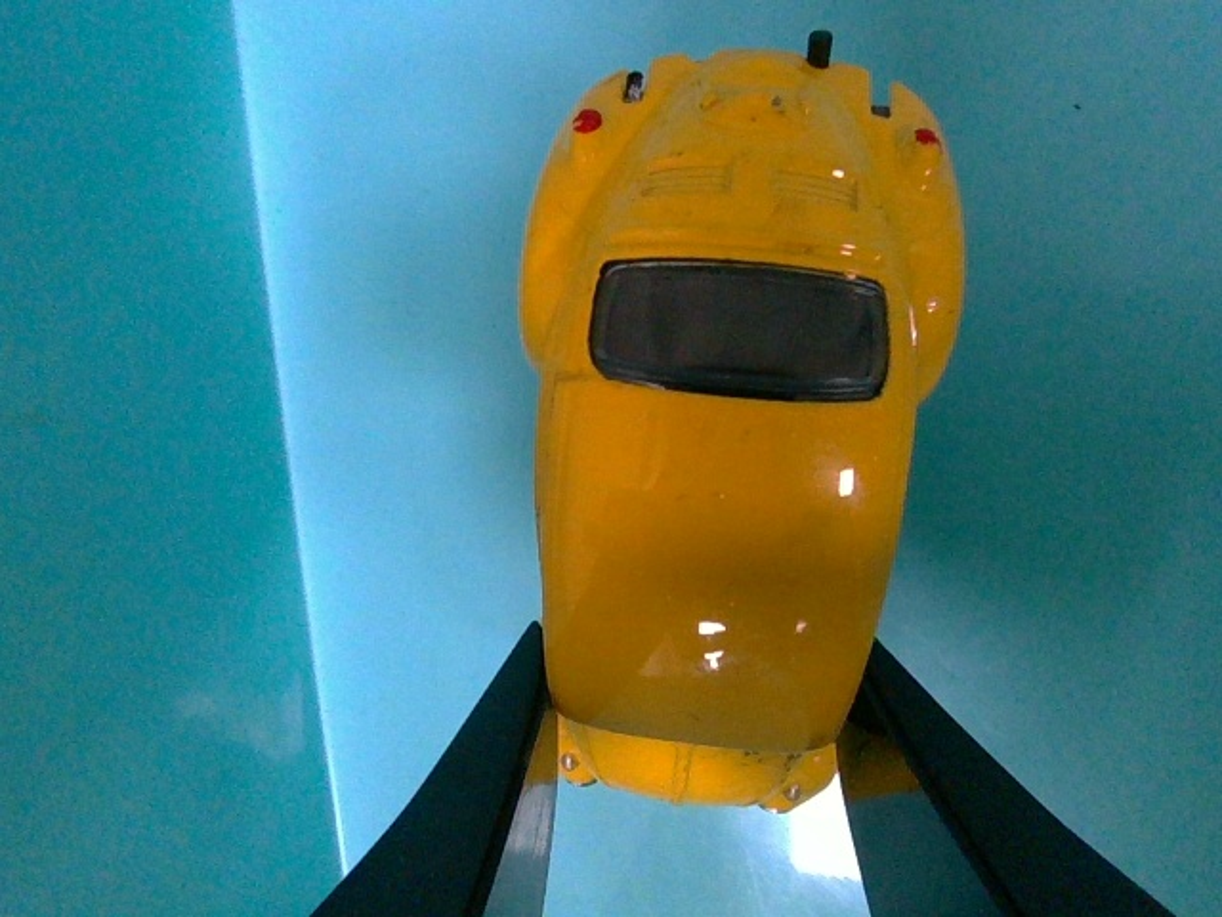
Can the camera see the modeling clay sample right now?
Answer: no
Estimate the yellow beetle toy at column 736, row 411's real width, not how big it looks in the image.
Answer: 3.5 centimetres
